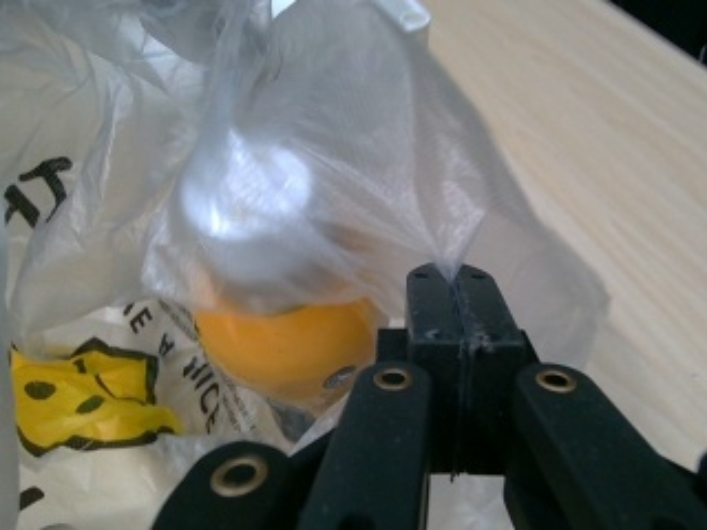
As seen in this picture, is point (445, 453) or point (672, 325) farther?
point (672, 325)

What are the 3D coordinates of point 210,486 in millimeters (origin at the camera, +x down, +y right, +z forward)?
(25, -16, 57)

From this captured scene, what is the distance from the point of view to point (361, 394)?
0.225 ft

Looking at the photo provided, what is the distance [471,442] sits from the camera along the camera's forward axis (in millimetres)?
78

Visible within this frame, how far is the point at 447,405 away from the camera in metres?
0.078

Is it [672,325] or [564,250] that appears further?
[564,250]

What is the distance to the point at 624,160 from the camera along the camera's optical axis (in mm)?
326

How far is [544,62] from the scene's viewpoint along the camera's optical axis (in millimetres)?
391

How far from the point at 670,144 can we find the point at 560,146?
8.1 centimetres

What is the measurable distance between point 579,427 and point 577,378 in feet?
0.039

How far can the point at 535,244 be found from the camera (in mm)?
293

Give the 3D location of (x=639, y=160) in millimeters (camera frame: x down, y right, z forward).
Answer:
(-75, 205, 324)

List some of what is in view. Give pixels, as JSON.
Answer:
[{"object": "bottle", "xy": [277, 347]}]

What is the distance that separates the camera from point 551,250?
0.290m

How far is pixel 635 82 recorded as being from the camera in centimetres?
36.8

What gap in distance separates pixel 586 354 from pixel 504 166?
0.473 ft

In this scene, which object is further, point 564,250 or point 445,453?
point 564,250

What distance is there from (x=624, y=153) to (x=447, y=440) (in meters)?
0.327
